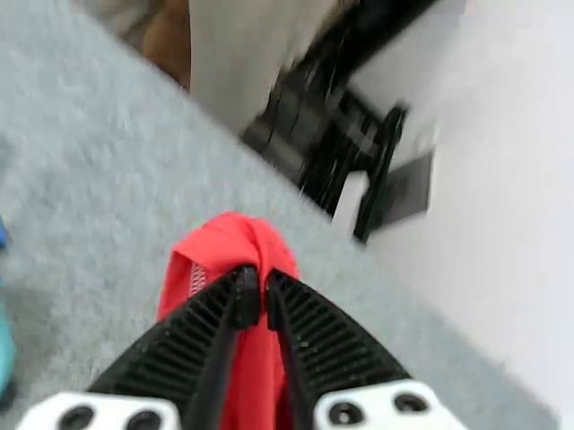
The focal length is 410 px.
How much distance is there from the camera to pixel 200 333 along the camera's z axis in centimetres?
9.9

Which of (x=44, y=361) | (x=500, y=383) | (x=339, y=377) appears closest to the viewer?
(x=339, y=377)

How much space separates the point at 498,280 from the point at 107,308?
2.190 ft

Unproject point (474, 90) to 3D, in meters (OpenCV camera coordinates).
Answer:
(0.503, -0.303, 1.035)

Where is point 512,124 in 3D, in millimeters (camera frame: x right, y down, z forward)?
(512, -185, 886)

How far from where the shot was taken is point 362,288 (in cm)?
50.2

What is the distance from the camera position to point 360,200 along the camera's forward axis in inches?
46.17

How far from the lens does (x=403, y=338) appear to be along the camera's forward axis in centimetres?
50.1

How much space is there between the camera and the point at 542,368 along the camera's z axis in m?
0.605

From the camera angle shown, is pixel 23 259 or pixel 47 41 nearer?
pixel 23 259

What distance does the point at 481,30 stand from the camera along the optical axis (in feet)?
3.597

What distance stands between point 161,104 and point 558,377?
653 mm

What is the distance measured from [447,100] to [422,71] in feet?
0.592

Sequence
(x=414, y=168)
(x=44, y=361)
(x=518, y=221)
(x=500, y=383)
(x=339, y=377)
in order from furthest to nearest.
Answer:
(x=414, y=168) → (x=518, y=221) → (x=500, y=383) → (x=44, y=361) → (x=339, y=377)

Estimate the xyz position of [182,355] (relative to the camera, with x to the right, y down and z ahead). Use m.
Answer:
(-0.021, 0.033, 0.092)

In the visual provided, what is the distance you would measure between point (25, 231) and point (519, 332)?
704 mm

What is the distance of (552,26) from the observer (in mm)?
900

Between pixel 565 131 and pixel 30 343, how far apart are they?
0.894 meters

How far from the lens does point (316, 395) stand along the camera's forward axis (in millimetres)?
82

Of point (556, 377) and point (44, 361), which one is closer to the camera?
point (44, 361)

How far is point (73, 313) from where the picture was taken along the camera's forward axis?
1.103 ft

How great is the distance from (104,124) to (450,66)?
104.0 centimetres
